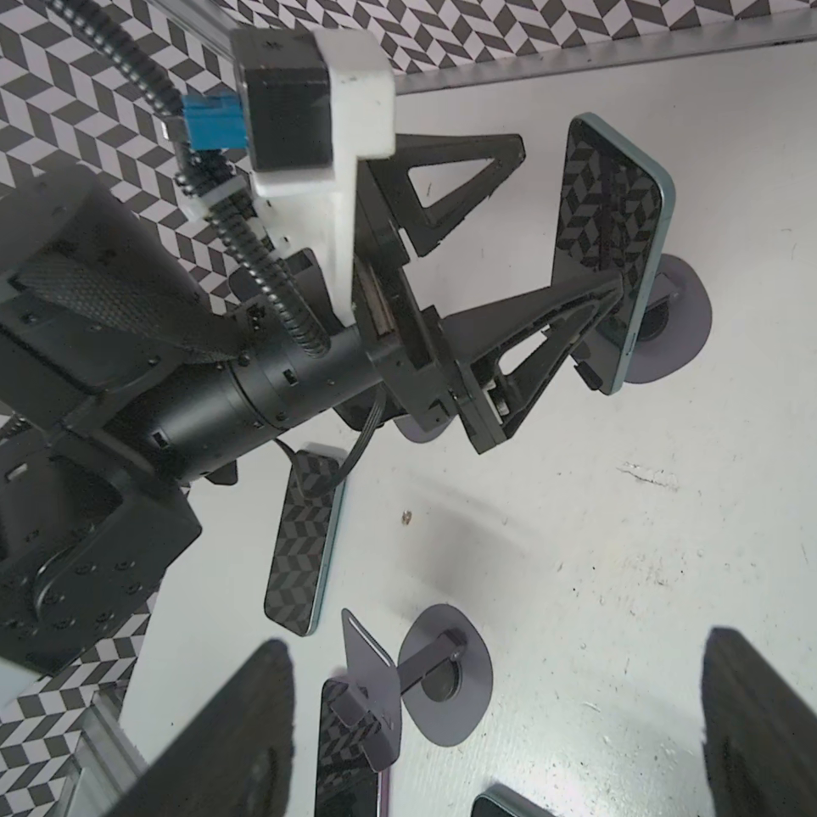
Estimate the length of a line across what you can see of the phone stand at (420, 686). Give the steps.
True span ≈ 10.0 cm
Opposite edges: (345, 691), (492, 682)
Apparent span = sqrt((492 - 345)^2 + (691 - 682)^2) = 147 px
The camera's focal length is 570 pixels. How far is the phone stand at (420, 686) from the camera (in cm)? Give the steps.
Distance = focal length * true span / apparent span = 570 * 10.0 / 147 = 38.8 cm
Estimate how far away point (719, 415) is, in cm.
35.3
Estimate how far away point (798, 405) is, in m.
0.331
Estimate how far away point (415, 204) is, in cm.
29.9
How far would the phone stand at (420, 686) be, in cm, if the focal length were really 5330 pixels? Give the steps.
Distance = focal length * true span / apparent span = 5330 * 10.0 / 147 = 362.6 cm
